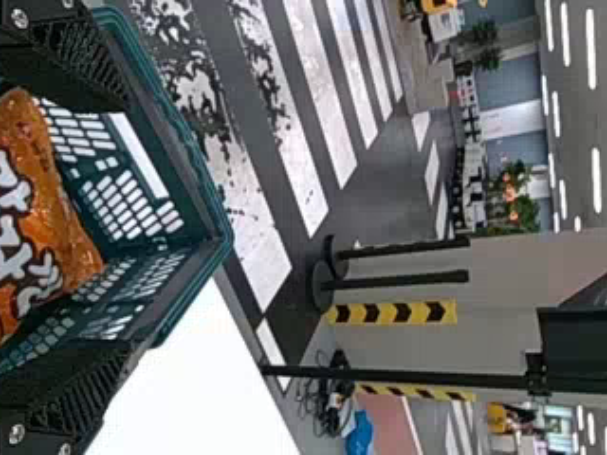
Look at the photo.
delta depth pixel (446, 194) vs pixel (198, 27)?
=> 6.93 m
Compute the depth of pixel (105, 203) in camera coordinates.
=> 0.38 m
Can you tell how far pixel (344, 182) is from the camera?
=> 3.28 m
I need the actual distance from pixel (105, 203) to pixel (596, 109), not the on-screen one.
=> 8.38 m
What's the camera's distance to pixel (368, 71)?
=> 4.33 m
